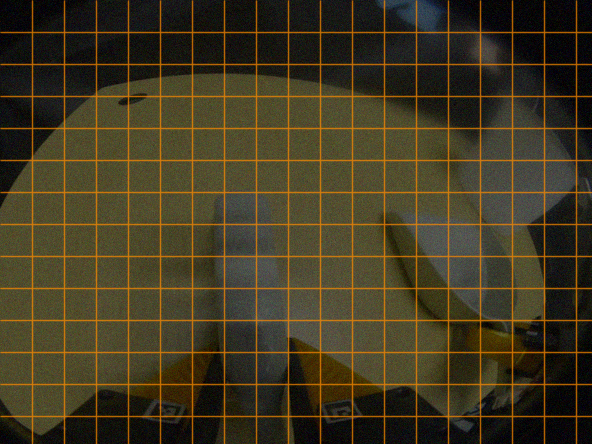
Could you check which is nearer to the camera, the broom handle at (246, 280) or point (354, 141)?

broom handle at (246, 280)

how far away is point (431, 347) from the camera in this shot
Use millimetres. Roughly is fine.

173

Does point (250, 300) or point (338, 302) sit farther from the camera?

point (338, 302)

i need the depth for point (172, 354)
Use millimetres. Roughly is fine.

119

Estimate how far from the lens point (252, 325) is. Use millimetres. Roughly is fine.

96

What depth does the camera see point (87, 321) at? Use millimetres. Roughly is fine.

109

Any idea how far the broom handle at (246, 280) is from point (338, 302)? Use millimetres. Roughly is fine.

102

